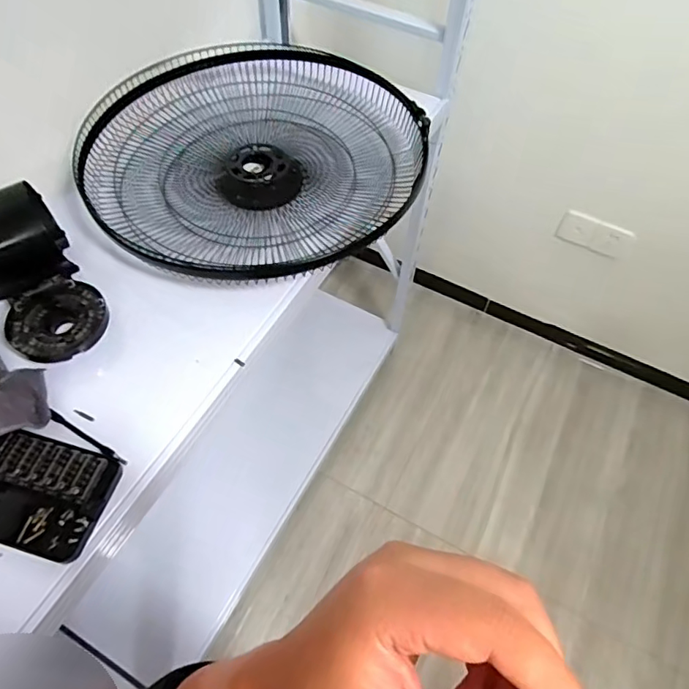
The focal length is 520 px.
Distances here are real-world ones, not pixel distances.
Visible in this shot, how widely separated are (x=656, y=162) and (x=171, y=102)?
4.378ft

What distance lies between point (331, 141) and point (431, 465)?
3.284 ft

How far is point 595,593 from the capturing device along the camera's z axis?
136.4cm

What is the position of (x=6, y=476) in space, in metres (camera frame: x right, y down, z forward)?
(-0.351, 0.137, 0.543)

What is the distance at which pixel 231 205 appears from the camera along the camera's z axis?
0.812 meters

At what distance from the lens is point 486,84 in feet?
4.895

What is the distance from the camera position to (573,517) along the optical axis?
1474 mm

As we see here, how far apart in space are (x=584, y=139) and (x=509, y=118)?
226 mm

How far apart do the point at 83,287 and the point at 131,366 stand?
0.419ft

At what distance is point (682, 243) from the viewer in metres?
1.571

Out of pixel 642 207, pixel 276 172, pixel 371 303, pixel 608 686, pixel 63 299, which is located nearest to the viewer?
pixel 63 299

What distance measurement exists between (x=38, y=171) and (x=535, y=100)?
1.317 meters

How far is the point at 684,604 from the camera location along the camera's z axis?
1.358 metres

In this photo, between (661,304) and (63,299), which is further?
(661,304)

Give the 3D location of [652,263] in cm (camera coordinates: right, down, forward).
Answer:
(96.3, -25.3, 163.2)

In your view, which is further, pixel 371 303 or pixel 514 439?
pixel 371 303

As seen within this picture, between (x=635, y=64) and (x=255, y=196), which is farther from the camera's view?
(x=635, y=64)

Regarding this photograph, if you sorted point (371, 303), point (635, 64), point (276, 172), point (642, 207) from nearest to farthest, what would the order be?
point (276, 172), point (635, 64), point (642, 207), point (371, 303)

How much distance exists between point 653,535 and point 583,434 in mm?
322

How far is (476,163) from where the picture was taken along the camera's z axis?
5.437 ft

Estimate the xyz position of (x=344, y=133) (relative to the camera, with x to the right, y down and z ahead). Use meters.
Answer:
(0.001, -0.363, 0.898)

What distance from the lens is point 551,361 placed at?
5.716 ft

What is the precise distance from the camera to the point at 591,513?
58.43 inches
